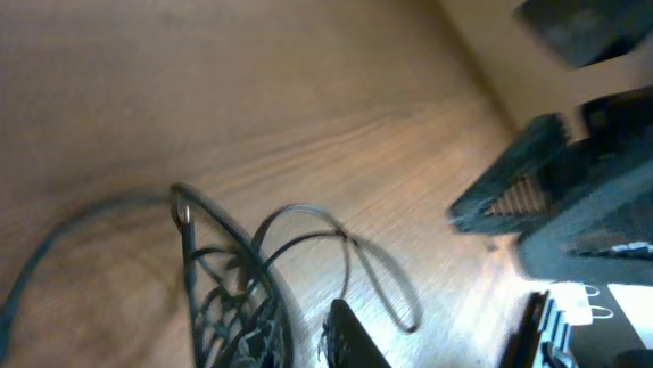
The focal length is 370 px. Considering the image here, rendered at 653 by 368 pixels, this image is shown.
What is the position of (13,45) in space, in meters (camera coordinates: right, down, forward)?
(-0.197, -0.087, 0.223)

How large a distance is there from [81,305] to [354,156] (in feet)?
0.926

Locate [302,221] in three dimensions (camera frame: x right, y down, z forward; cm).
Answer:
(-2.1, 3.2, 31.9)

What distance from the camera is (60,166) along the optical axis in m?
0.213

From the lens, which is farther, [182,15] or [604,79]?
[604,79]

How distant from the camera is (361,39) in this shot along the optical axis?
0.519m

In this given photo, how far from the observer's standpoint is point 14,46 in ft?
0.731

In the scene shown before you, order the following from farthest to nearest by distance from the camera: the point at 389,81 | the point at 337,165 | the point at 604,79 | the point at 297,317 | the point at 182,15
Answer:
the point at 604,79 → the point at 389,81 → the point at 337,165 → the point at 182,15 → the point at 297,317

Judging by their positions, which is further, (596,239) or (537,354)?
(537,354)

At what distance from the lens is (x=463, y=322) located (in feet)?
1.356

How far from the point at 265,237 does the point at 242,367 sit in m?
0.231

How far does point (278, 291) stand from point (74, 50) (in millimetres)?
222

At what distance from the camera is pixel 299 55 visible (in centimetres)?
41.3

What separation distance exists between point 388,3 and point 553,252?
605 mm

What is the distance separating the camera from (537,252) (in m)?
0.129

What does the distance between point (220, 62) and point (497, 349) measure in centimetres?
43.7

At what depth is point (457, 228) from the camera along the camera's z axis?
0.645ft

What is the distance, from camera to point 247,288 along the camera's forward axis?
0.858 ft

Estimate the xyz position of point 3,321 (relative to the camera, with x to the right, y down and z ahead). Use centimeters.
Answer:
(-15.7, 6.7, 17.1)

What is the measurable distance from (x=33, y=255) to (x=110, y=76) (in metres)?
0.133

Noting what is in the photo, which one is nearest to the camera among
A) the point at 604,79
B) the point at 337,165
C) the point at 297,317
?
the point at 297,317

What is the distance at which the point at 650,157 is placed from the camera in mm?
117

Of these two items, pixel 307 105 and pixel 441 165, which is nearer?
pixel 307 105
